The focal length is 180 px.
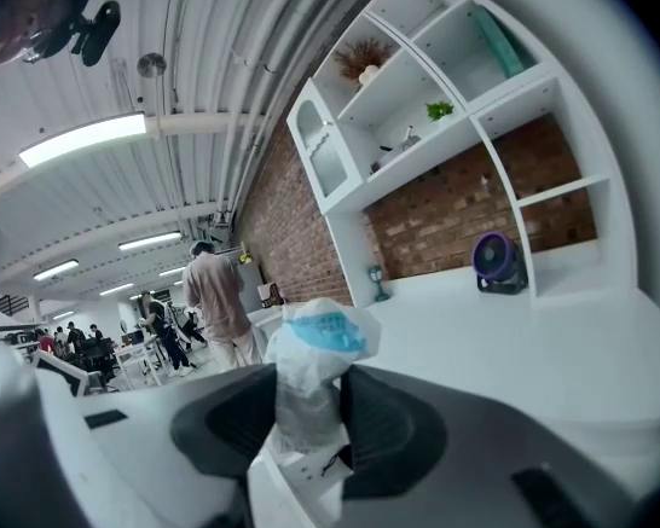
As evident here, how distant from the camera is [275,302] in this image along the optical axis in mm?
1791

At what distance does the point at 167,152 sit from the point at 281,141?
137.5 centimetres

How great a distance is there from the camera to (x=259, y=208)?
229.1cm

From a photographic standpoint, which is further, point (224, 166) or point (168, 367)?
point (168, 367)

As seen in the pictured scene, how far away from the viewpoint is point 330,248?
1.401 meters

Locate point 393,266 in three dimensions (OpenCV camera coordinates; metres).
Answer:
(0.356, 0.012, 1.011)

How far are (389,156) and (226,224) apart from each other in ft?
10.839

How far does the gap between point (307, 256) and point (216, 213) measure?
204.4 centimetres

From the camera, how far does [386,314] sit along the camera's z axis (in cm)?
70.8

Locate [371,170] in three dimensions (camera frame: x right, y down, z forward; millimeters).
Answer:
(173, -378, 705)

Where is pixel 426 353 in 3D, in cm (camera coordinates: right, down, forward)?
(21.5, 19.4, 36.0)

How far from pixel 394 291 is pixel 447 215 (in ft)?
1.469

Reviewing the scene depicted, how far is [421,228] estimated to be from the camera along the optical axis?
843 mm

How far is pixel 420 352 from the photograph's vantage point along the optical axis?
0.373m

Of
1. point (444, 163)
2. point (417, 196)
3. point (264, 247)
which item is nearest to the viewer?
point (444, 163)

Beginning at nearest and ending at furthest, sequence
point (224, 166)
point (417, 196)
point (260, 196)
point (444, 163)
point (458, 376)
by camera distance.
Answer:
point (458, 376) < point (444, 163) < point (417, 196) < point (224, 166) < point (260, 196)

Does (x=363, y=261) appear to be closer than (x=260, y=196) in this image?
Yes

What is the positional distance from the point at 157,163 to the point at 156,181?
1.207 feet

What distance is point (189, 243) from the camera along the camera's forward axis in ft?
11.998

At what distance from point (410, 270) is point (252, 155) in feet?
6.396

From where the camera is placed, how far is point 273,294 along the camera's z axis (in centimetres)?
244.2

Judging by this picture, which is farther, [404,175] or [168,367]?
[168,367]

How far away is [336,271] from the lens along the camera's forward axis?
1.408 m
